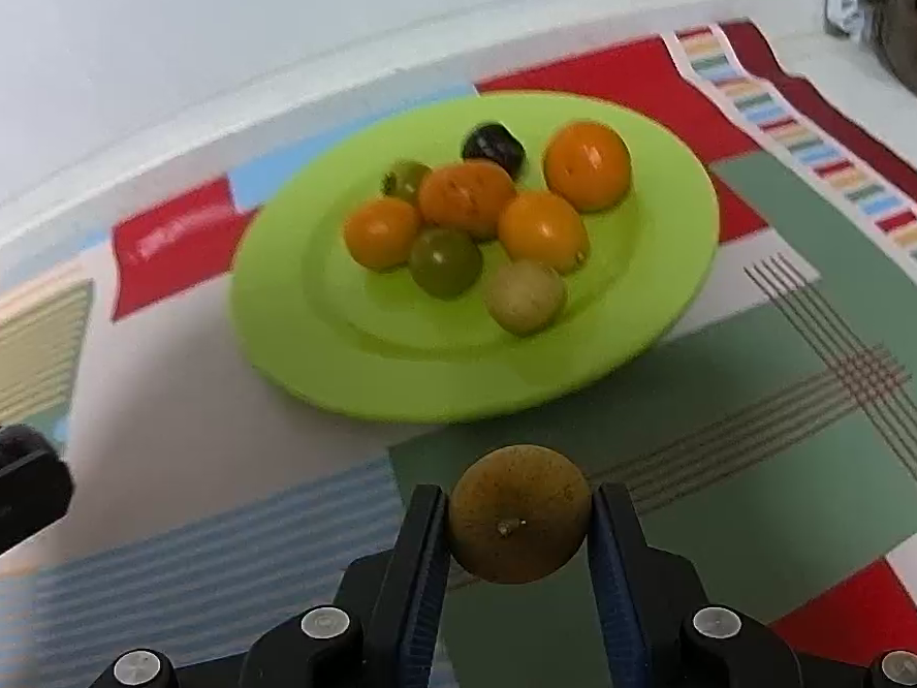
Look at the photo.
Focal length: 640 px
1. Should the photographer's focus distance for the dark fruit at (495, 145) be set nearer or farther compared with that for the brown kiwi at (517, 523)? Answer in JSON.
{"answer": "farther"}
2. If y coordinates were measured upward from the bottom edge of the photo, which of the small orange at (587, 159) or the brown kiwi would have the smaller y? Answer in JSON.
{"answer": "the brown kiwi"}
3. If a function returns true when its first argument is farther from the camera, does `check(the dark fruit at (495, 145), the brown kiwi)` return true? Answer in JSON.
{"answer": "yes"}
